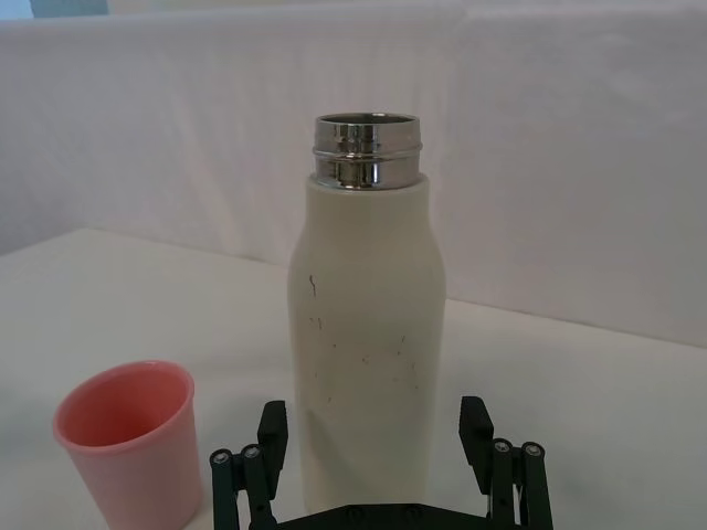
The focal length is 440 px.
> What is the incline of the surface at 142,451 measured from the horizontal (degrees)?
Around 83°.
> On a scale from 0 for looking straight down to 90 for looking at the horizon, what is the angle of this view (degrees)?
Around 66°.
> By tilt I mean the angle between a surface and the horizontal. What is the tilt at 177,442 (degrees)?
Around 83°.
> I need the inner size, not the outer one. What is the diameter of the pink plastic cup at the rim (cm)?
Around 6 centimeters.
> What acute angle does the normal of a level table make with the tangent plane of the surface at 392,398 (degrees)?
Around 0°.
